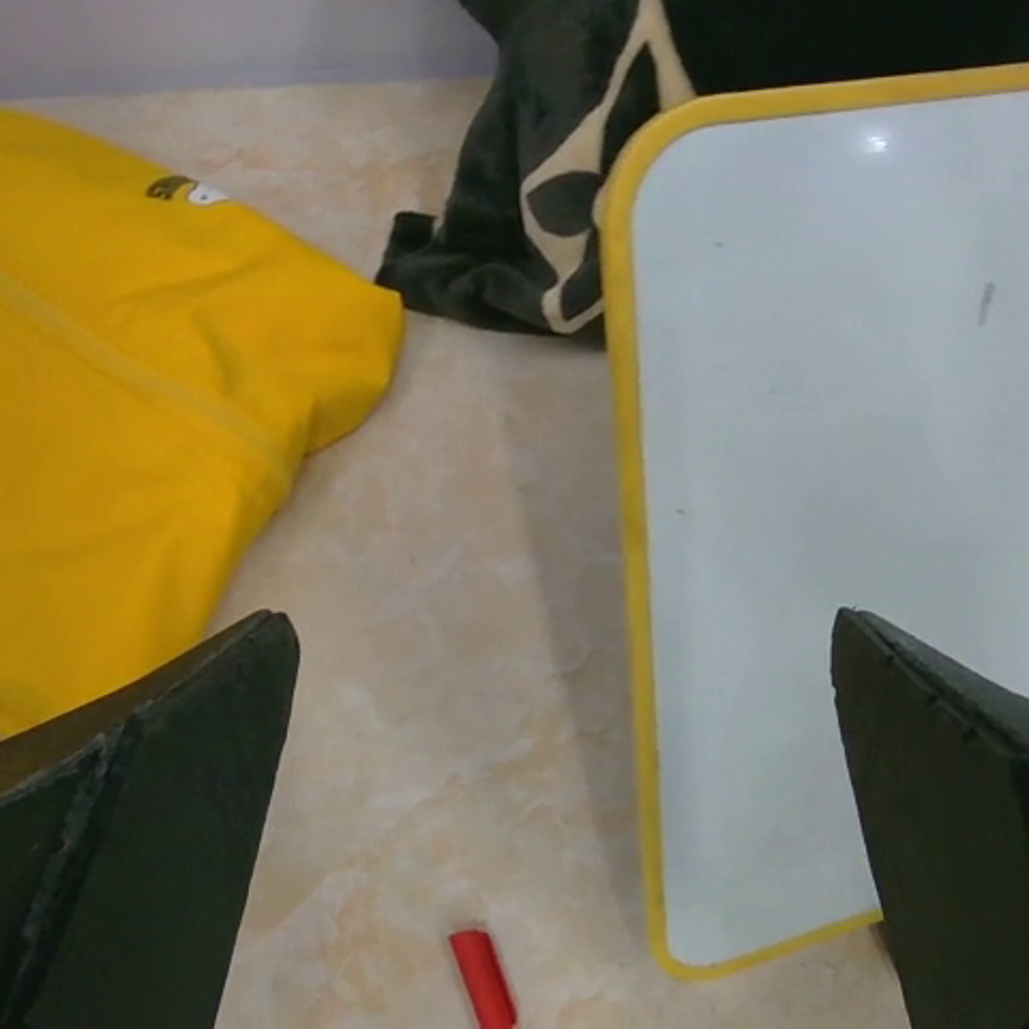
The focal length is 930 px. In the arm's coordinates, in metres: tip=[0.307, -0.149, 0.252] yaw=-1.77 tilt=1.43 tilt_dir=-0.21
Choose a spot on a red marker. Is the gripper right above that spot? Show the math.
Red marker: at (474, 948)
Spot straight below the gripper: (501, 896)
Offset right in the image: about -0.008 m
Offset up in the image: about -0.019 m
Image right, in the arm's axes = (cos(yaw), sin(yaw)) = (cos(-1.77), sin(-1.77)) = (-0.198, -0.980)
Image up, in the arm's axes = (-sin(yaw), cos(yaw)) = (0.980, -0.198)
Move = offset right * image right + offset up * image up = -0.008 * (-0.198, -0.980) + (-0.019) * (0.980, -0.198) = (-0.017, 0.012) m
Target = tip + move = (0.307, -0.149) + (-0.017, 0.012) = (0.290, -0.137) m
Length of the move = sqrt((-0.017)^2 + 0.012^2) = 0.021 m
Lined up (within 0.02 m)? 0.021 >= 0.02, so no
